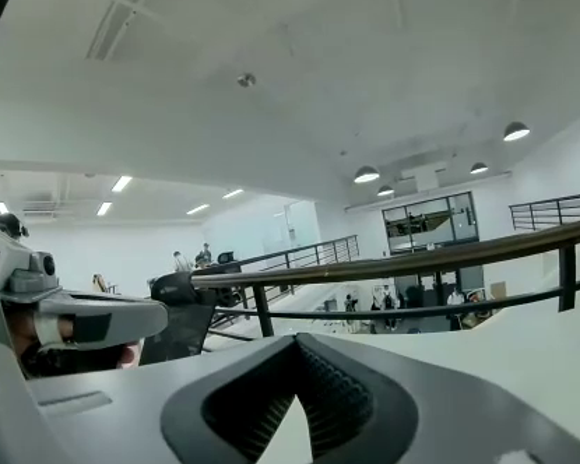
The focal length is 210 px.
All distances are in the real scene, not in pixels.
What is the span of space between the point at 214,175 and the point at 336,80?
246.4 cm

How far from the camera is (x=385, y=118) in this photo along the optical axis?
13.027 feet

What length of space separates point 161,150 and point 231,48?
5.033 ft

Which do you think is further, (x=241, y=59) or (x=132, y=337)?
(x=241, y=59)

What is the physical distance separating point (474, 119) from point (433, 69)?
2268 mm

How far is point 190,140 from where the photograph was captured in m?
2.608

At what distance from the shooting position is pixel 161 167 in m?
2.339

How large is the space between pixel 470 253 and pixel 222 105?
3513 mm

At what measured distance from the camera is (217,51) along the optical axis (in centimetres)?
208.1

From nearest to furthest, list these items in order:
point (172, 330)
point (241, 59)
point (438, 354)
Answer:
point (438, 354) → point (172, 330) → point (241, 59)

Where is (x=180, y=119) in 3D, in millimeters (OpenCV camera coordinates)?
(-1453, -1489, 2457)

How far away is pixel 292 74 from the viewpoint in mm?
2730

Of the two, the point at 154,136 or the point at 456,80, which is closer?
the point at 154,136

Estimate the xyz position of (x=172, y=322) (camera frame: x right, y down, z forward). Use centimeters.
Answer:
(-65.1, 49.5, 103.7)

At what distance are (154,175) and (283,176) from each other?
2.537 metres

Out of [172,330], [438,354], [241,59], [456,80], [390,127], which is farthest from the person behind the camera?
[390,127]

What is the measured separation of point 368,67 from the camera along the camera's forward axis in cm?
274.2

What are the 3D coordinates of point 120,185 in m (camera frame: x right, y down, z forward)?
(-3.497, -0.967, 3.688)

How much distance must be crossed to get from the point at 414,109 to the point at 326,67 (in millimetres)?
2321

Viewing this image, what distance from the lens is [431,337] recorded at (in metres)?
0.576

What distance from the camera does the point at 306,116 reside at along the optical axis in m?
3.770

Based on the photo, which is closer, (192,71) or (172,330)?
(172,330)

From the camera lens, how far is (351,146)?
4.987 meters
